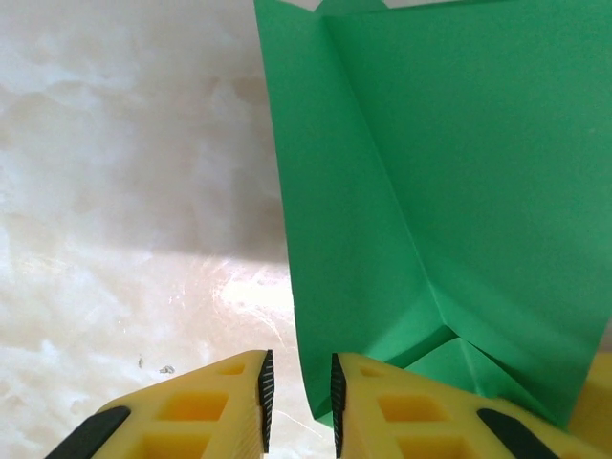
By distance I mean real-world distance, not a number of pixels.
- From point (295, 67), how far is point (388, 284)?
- 6.8cm
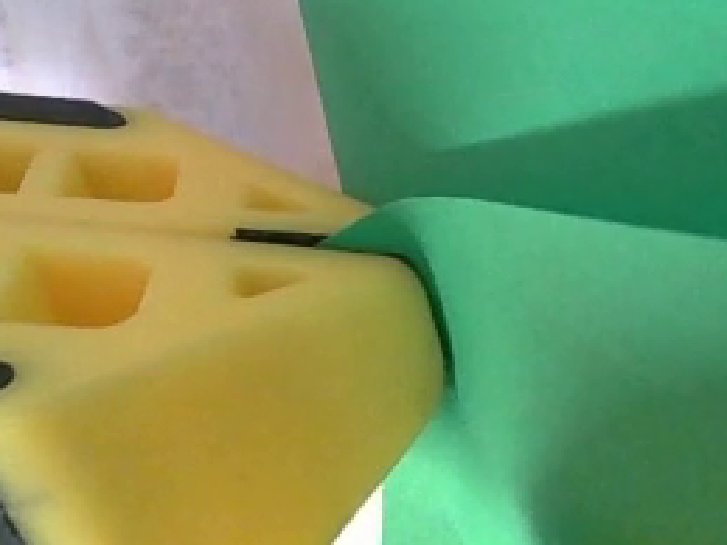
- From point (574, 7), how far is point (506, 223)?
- 1.8cm
